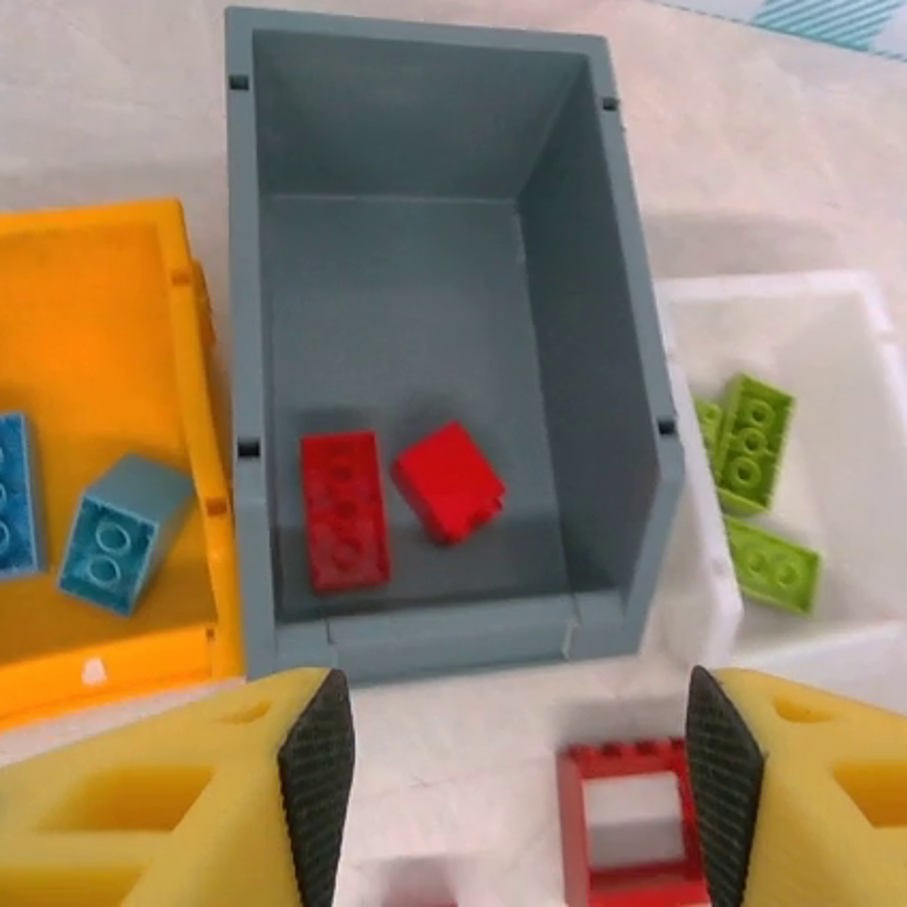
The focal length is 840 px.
> To bring the blue lego at (129, 516) horizontally closer to the green lego at (775, 570), is moving it rightward in the image the wrong way?
No.
> If a bug swapped left and right in a detector, which object would it wrongly call the right one, the blue lego at (129, 516) or the green lego at (775, 570)?
The blue lego.
